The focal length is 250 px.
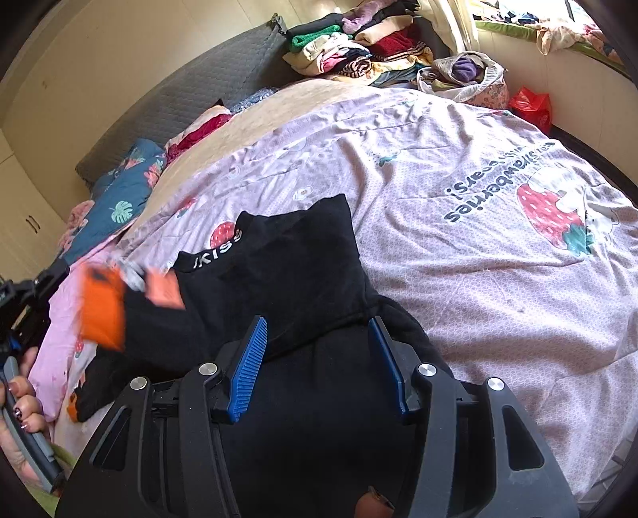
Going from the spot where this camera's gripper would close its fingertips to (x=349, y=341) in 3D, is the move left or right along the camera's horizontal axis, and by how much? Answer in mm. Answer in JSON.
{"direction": "right", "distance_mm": 24}

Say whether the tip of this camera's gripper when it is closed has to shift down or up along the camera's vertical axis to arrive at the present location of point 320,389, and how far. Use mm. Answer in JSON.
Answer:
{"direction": "down", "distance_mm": 59}

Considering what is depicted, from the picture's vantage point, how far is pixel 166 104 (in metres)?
1.33

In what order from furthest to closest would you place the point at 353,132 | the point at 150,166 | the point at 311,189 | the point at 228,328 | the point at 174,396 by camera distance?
the point at 150,166 → the point at 353,132 → the point at 311,189 → the point at 228,328 → the point at 174,396

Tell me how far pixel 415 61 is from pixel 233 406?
1.82 m

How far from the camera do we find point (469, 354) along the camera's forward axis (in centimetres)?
13.9

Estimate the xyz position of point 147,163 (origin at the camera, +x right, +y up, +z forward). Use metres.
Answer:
(-0.917, 0.529, 1.006)

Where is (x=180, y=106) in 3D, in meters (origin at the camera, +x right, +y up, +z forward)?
(-1.042, 1.178, 1.375)

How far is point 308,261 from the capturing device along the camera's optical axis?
0.25m

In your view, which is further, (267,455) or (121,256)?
(121,256)

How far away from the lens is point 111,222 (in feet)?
2.37

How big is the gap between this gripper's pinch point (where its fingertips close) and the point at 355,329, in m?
0.07

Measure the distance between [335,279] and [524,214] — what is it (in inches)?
8.47

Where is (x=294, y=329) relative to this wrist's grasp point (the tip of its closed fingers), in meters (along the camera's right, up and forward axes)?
(-0.021, -0.024, 0.080)

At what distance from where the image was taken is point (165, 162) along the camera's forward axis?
1.25 metres

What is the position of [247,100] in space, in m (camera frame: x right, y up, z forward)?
(-0.490, 1.134, 1.405)

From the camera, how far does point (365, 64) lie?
1074 mm

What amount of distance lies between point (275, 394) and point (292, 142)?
1.670 ft

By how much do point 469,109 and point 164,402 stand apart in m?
0.57

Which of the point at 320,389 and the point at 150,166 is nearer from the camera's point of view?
the point at 320,389

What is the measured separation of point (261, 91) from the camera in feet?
4.71

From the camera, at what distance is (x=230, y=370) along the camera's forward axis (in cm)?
7.7

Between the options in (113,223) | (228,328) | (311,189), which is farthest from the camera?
(113,223)

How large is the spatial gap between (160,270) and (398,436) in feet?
1.50

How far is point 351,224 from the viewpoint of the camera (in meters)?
0.26

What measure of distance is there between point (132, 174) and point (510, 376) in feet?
4.52

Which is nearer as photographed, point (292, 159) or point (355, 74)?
point (292, 159)
